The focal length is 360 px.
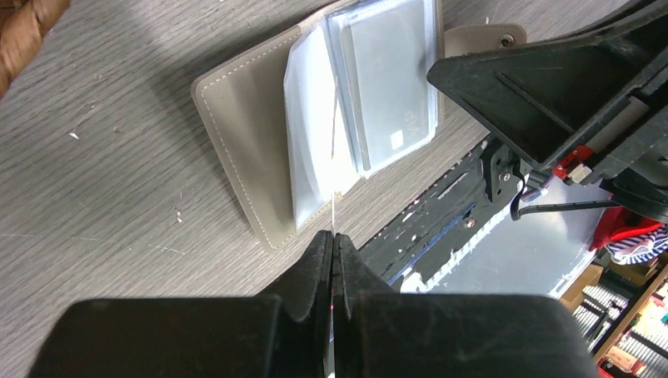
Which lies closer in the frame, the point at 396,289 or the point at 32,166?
the point at 32,166

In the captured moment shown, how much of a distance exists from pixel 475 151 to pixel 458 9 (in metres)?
0.123

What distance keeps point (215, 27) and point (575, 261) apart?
77.0 cm

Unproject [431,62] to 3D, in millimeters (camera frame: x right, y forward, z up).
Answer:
(57, 211, 74)

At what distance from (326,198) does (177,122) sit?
0.093 m

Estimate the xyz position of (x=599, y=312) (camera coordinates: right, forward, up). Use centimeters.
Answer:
(191.6, 254.2, -89.3)

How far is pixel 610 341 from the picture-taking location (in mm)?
2178

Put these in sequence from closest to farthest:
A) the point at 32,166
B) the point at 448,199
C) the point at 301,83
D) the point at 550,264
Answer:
the point at 32,166 < the point at 301,83 < the point at 448,199 < the point at 550,264

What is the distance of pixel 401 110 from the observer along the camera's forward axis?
0.213 meters

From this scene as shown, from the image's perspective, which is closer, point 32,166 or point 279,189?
point 32,166

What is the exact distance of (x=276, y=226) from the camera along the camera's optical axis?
0.215 metres

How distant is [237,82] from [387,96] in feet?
0.275

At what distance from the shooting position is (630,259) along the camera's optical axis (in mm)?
669

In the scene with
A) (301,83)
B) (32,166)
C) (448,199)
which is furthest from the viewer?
(448,199)

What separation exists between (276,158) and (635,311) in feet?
9.653

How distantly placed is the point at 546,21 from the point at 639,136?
17.5 cm

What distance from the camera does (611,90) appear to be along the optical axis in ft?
0.543

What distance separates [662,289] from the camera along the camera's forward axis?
2412 mm

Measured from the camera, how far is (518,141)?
0.628 feet

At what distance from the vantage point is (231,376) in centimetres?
2.9

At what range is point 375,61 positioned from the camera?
0.189m

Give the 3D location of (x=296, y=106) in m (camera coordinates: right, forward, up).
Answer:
(-0.018, 0.178, 0.040)

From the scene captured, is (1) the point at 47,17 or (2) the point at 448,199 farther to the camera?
(2) the point at 448,199
